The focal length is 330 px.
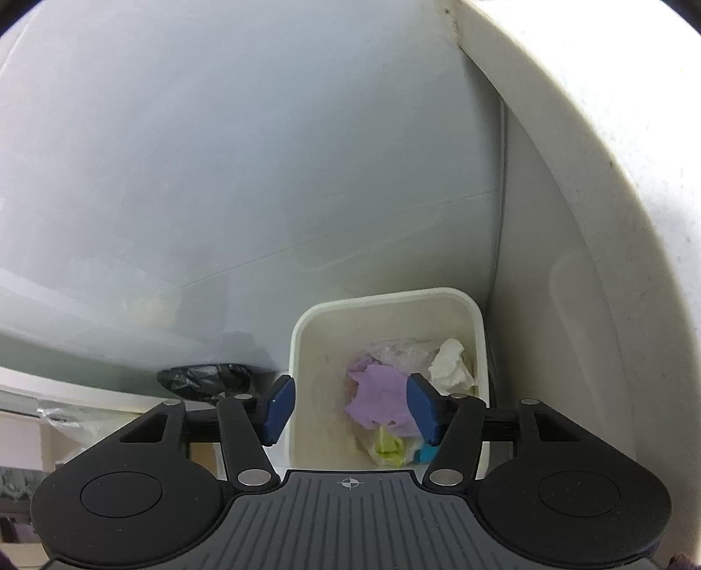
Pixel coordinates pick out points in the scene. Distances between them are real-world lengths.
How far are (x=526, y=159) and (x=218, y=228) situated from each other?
23.0 cm

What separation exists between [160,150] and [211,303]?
257 millimetres

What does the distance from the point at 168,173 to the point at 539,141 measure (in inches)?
8.21

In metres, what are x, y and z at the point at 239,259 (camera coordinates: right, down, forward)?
(-0.109, -0.042, 0.300)

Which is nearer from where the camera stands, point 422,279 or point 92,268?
point 92,268

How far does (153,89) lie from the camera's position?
12.0 centimetres

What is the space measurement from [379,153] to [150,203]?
168 mm

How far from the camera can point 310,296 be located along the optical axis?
1.338 feet

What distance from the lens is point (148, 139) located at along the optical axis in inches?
5.88

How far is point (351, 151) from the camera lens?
193 millimetres

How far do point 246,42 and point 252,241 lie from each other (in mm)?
181

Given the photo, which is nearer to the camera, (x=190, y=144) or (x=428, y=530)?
(x=428, y=530)

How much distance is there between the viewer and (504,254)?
31.4 centimetres

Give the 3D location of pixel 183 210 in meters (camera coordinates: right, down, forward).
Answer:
(-0.129, -0.071, 0.218)

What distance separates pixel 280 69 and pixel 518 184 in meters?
0.164

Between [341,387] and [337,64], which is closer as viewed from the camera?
[337,64]

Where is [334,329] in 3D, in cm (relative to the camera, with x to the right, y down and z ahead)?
(-2.5, 3.2, 41.4)

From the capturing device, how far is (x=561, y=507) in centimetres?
4.1

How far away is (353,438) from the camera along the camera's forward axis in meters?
0.468

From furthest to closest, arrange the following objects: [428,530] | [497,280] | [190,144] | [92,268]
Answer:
[497,280], [92,268], [190,144], [428,530]

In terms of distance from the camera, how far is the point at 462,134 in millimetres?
183

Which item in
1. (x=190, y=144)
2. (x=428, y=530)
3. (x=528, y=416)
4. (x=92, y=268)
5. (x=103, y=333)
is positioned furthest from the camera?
(x=103, y=333)

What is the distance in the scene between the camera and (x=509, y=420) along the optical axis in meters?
0.082
